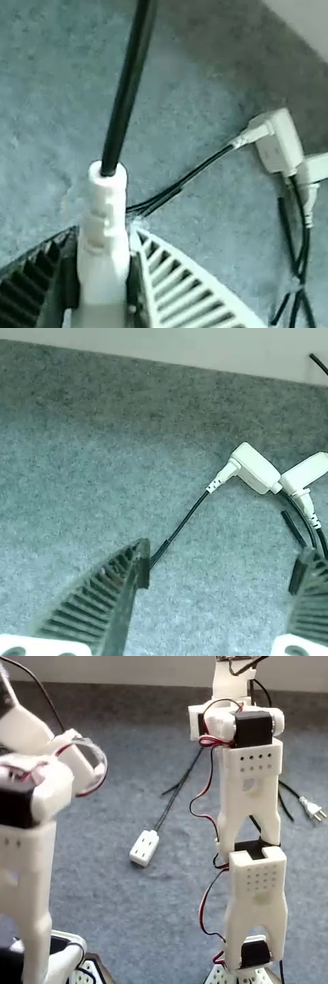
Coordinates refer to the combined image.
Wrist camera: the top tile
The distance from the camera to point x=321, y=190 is 0.491 m.
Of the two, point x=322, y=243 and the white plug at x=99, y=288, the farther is point x=322, y=243.
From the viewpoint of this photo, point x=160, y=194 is 0.385 m away.
